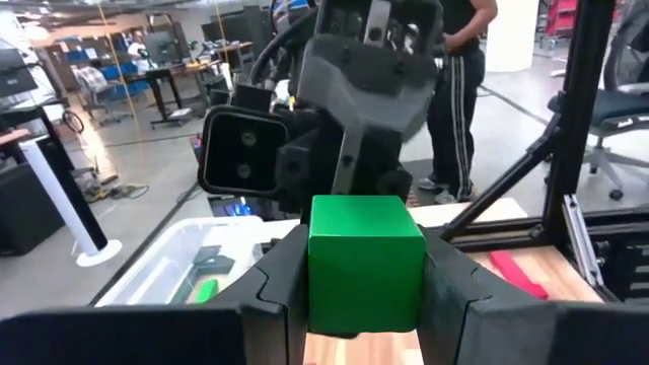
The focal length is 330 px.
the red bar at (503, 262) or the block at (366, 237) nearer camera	block
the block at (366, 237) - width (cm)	3.0
